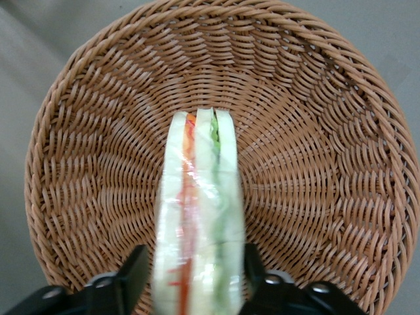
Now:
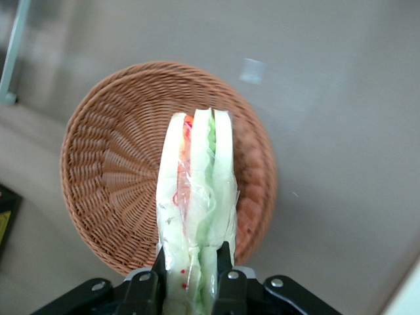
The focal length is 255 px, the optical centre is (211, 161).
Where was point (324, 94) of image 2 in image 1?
out of view
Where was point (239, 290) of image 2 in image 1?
on the gripper
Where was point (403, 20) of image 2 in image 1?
out of view
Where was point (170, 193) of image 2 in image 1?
moved
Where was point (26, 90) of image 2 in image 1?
out of view
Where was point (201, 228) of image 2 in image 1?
moved
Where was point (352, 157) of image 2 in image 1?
out of view
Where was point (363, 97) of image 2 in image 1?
out of view
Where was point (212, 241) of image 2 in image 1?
moved
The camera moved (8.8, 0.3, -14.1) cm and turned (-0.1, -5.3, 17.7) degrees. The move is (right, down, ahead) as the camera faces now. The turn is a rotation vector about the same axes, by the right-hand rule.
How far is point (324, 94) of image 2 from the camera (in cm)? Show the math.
Match in image 1: out of view, so can't triangulate
Depth by eye ≈ 32.8 cm
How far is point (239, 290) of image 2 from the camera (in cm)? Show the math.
Match in image 1: it moves with the camera, so can't triangulate
Depth by eye ≈ 9.2 cm
